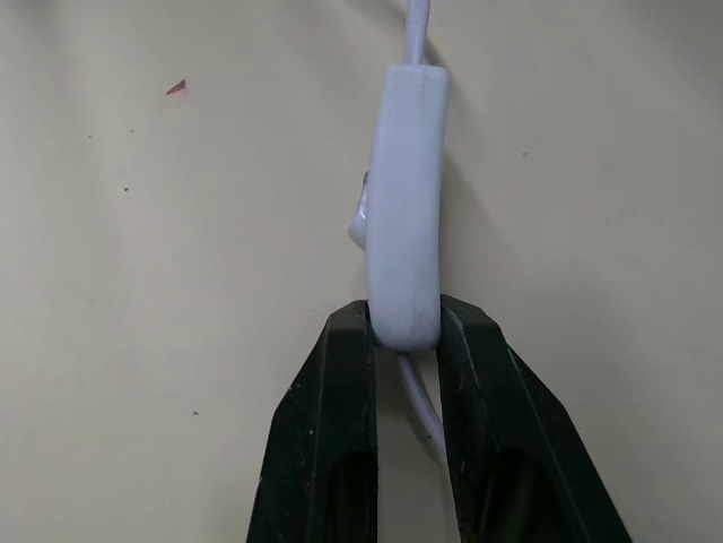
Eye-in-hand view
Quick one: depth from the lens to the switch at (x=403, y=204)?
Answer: approx. 3.4 inches
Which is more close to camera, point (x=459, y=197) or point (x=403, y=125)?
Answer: point (x=403, y=125)
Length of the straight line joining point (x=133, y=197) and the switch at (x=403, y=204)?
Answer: approx. 3.5 inches
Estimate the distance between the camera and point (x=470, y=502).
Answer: approx. 2.7 inches
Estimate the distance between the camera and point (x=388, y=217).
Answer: approx. 3.4 inches
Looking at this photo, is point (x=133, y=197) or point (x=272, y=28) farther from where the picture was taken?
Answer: point (x=272, y=28)
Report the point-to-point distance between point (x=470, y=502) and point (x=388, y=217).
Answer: approx. 2.0 inches
